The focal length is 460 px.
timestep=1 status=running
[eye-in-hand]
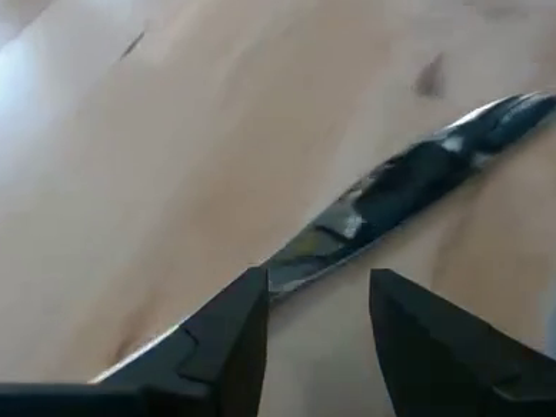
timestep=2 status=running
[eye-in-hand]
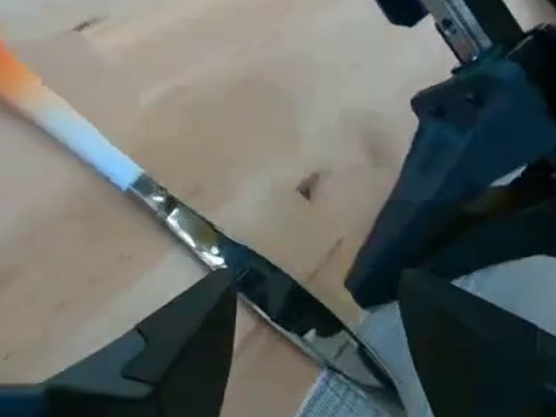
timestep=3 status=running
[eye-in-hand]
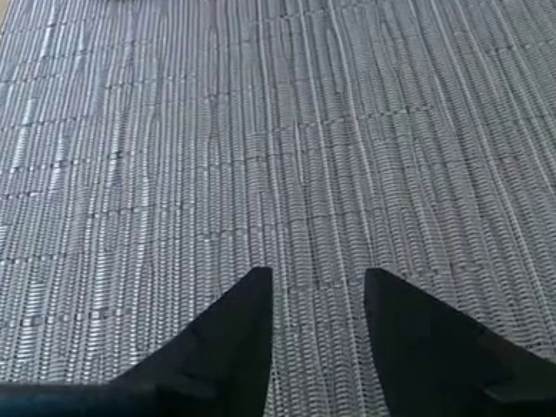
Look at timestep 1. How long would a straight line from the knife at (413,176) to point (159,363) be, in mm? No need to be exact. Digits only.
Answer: 96
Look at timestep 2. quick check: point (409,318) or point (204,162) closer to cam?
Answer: point (409,318)
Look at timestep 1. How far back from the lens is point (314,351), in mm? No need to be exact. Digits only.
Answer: 114
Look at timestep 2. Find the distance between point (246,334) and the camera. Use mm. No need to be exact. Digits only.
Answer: 156
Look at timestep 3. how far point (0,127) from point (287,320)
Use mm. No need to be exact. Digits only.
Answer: 129
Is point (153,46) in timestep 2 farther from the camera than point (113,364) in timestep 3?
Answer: yes
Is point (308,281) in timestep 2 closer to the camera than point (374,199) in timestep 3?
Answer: no
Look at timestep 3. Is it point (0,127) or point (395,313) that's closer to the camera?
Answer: point (395,313)
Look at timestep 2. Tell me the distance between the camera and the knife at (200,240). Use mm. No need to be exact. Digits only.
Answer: 161
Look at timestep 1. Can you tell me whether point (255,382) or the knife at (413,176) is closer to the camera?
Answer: point (255,382)
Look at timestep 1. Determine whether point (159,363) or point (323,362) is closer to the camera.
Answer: point (159,363)
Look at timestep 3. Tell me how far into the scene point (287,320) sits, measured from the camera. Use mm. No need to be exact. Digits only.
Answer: 120
